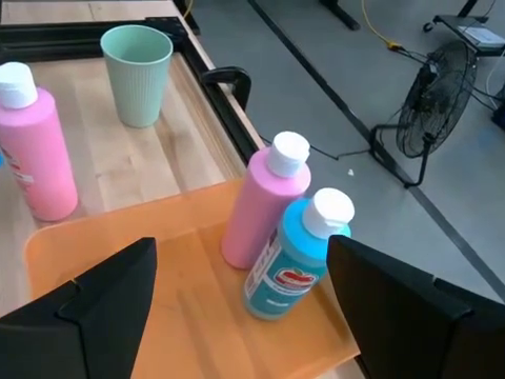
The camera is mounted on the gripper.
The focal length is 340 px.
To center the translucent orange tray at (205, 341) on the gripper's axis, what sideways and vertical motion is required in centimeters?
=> 2.0 left; 18.2 down
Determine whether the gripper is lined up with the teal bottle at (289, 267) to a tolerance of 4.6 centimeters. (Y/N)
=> N.
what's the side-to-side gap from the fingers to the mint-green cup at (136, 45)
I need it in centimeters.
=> 11.1 left
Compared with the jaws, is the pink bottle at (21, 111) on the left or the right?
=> left
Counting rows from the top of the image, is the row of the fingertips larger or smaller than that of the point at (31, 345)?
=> Smaller.
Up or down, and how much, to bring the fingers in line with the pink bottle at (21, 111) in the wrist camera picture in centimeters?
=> 2.2 up
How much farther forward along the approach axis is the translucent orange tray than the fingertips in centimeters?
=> 14.4
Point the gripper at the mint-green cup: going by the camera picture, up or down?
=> up
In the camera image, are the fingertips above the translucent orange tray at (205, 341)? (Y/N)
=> Y.
